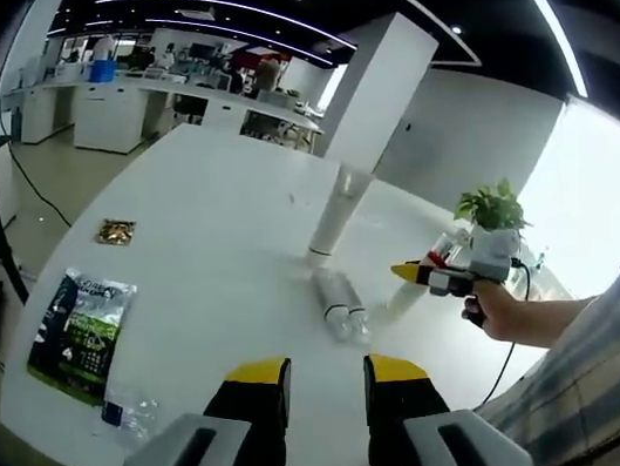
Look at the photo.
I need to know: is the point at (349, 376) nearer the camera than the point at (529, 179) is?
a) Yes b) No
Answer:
a) Yes
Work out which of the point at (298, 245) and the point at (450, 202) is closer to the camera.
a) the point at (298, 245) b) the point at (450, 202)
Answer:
a) the point at (298, 245)
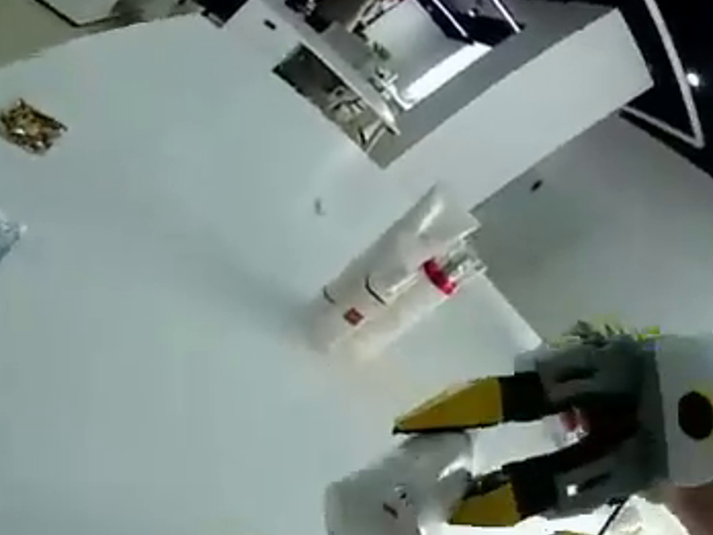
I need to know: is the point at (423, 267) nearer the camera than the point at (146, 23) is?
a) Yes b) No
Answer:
a) Yes
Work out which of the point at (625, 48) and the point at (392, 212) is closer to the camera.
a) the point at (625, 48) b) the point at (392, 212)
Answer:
b) the point at (392, 212)
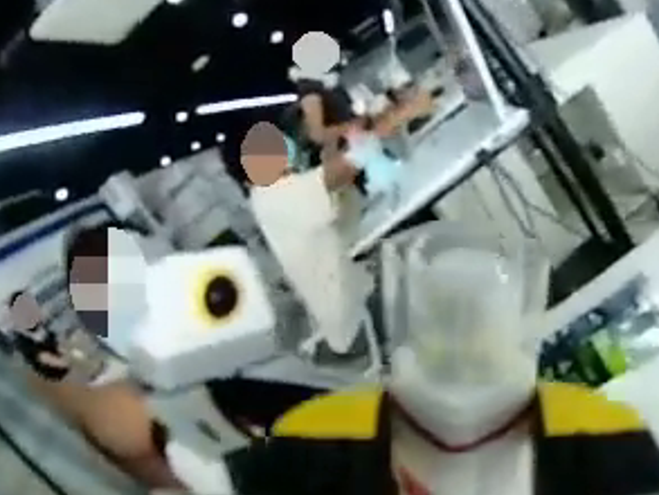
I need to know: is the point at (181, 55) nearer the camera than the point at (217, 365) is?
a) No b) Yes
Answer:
a) No
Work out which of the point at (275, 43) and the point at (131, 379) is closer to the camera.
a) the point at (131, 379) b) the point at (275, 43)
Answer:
a) the point at (131, 379)
